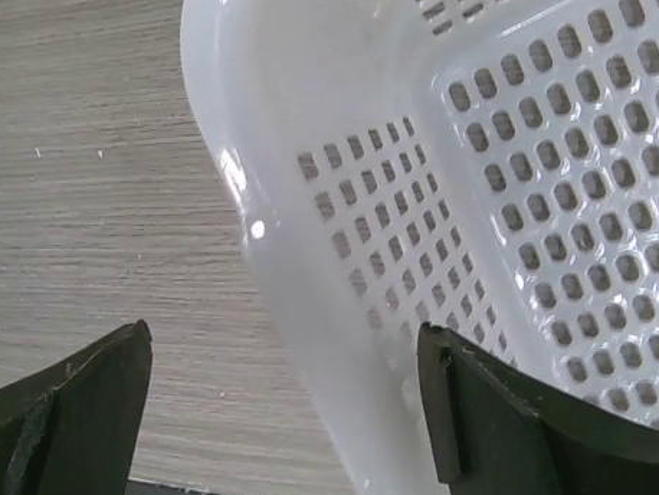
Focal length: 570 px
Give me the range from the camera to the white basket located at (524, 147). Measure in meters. 0.209m
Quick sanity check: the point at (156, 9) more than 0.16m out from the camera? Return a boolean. true
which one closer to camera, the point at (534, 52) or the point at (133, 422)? the point at (133, 422)
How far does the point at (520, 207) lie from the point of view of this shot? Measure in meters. 0.214m
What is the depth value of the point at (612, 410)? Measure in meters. 0.221m
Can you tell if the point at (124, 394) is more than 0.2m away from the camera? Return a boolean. false
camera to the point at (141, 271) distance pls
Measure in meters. 0.262m
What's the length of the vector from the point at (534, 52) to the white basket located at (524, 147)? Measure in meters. 0.032m
